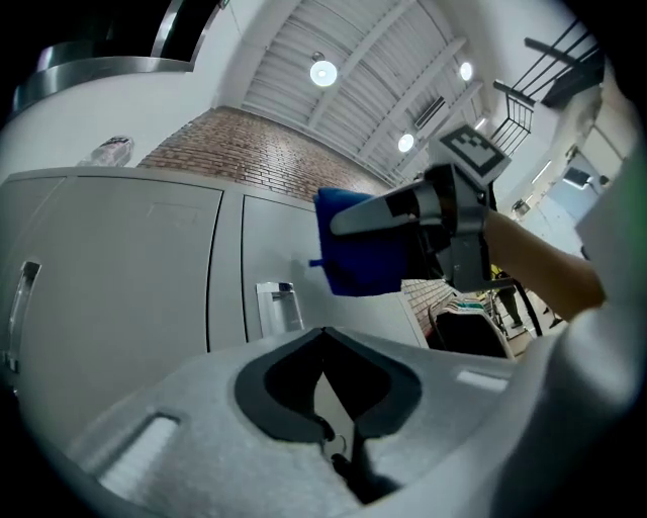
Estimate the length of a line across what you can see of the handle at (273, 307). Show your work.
True span ≈ 3.9 cm
Opposite edges: (258, 311), (296, 303)
Span in pixels = √((296 − 258)² + (311 − 303)²) = 39 px
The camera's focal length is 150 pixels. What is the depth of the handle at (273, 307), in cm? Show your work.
Distance = focal length × true span / span in pixels = 150 × 3.9 / 39 = 15.0 cm
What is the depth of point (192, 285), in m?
0.110
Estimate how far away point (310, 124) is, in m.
2.879
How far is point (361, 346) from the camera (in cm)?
7.7
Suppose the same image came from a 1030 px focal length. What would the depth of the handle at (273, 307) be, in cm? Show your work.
Distance = focal length × true span / span in pixels = 1030 × 3.9 / 39 = 103.0 cm
